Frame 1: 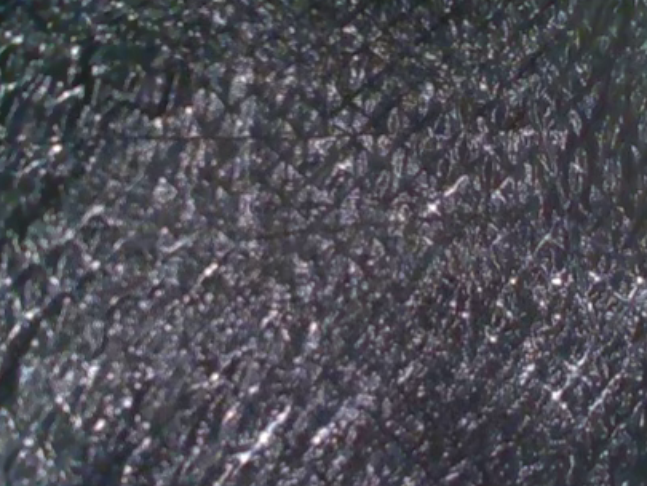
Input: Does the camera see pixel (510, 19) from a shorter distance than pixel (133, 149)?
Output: No.
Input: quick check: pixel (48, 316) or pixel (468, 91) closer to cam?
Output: pixel (48, 316)
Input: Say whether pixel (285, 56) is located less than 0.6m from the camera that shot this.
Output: Yes.
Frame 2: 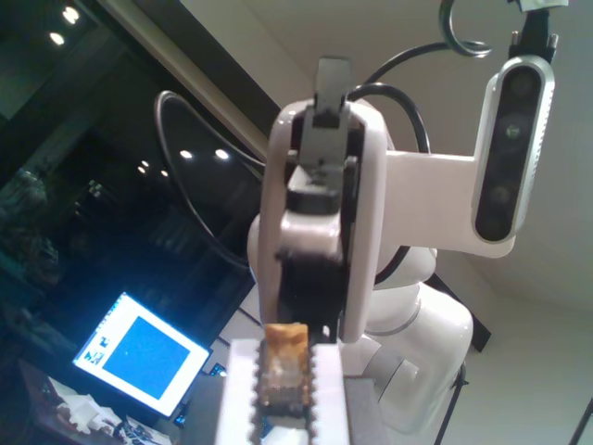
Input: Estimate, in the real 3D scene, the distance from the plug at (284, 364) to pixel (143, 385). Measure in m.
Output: 2.035
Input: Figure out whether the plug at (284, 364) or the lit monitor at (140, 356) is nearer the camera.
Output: plug
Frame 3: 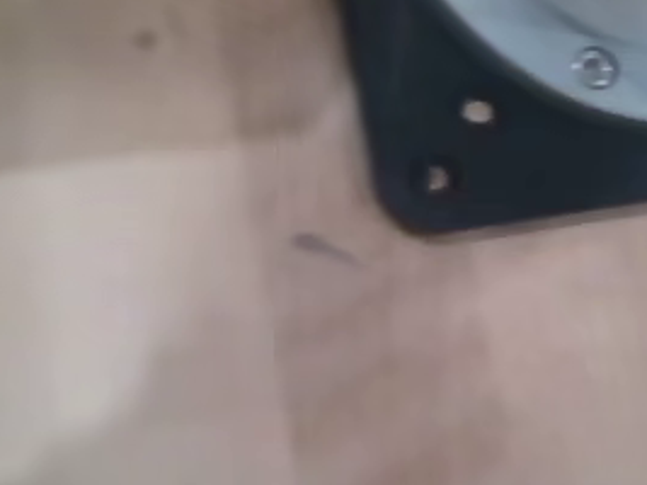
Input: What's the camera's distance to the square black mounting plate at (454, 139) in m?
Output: 0.296
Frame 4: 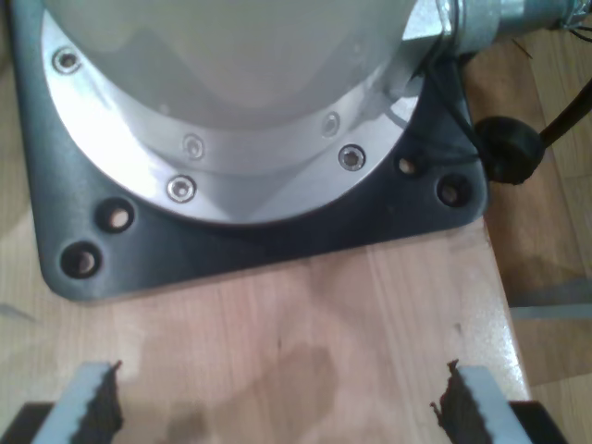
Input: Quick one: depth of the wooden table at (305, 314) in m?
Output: 0.186
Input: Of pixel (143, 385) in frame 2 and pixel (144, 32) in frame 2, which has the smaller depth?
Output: pixel (143, 385) in frame 2
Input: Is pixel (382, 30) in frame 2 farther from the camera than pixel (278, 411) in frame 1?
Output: Yes.
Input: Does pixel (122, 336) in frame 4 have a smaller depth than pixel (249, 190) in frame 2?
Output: Yes.
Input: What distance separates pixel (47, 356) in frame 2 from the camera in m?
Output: 2.325
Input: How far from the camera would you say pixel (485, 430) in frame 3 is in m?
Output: 0.294
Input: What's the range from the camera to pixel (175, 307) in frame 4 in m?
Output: 0.182
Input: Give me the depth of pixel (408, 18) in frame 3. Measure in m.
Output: 0.296
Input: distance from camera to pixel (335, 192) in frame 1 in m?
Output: 0.237
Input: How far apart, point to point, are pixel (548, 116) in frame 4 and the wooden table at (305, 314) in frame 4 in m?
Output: 1.026
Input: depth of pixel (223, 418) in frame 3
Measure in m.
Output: 0.288
